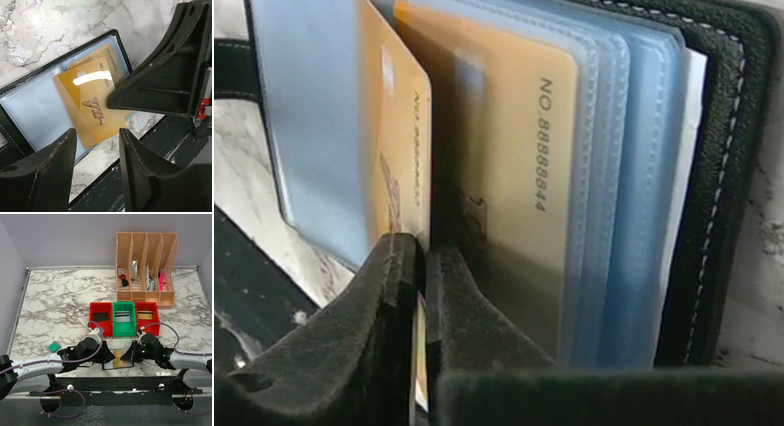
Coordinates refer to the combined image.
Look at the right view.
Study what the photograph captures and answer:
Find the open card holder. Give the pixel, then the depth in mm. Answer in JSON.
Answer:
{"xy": [729, 95], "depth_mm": 100}

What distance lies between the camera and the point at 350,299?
0.104 m

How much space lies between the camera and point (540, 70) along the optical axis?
0.380ft

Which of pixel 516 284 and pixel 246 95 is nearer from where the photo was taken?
pixel 516 284

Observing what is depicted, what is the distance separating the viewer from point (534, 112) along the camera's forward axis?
120mm

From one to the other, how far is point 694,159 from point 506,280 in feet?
0.161

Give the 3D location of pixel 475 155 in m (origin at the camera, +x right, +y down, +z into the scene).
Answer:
(-0.005, -0.011, 0.136)

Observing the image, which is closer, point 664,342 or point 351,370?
point 351,370

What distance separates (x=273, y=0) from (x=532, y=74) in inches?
3.79

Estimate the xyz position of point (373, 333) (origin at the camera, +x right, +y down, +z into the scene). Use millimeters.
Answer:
(-17, 16, 91)

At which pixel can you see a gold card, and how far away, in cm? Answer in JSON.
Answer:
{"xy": [393, 136], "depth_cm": 15.5}

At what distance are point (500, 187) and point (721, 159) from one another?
0.043 metres

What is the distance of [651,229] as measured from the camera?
0.114m

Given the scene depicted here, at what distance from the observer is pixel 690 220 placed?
0.110 m

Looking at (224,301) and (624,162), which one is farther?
(224,301)

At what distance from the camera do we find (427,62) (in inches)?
5.45

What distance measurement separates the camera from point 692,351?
120 mm

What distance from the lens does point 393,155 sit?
15.7cm

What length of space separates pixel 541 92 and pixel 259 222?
18.3 centimetres
